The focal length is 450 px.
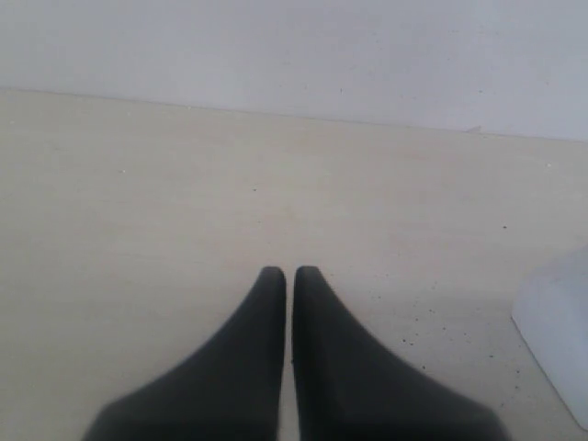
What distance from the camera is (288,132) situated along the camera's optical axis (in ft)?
2.078

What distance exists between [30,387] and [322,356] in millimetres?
286

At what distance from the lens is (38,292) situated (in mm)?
348

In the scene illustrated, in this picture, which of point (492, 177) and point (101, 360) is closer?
point (101, 360)

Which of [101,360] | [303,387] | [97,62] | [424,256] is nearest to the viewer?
[303,387]

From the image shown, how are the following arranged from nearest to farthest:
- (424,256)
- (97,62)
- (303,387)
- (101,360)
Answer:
(303,387) < (101,360) < (424,256) < (97,62)

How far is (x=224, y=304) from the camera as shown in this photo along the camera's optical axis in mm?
359

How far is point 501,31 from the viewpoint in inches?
24.58

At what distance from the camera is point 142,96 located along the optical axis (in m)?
0.637

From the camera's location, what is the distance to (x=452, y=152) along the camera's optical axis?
64.8 centimetres

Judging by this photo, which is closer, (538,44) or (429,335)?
(429,335)

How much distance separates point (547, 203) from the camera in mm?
559

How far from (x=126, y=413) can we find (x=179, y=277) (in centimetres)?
33.6

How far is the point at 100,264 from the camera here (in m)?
0.380

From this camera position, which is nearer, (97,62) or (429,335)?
(429,335)

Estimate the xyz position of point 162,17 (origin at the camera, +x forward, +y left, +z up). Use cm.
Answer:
(57.5, 16.5, 23.0)

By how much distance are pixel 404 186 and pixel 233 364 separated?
19.92 inches

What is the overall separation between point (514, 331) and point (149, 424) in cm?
38.9

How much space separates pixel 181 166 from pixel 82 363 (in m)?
0.265

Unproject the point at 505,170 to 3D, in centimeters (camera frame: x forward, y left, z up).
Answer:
(62.5, -29.2, 4.1)

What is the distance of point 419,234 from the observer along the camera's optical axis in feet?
1.544

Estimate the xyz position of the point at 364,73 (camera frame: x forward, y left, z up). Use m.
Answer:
(0.640, -0.101, 0.179)

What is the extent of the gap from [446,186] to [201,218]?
1.008 feet
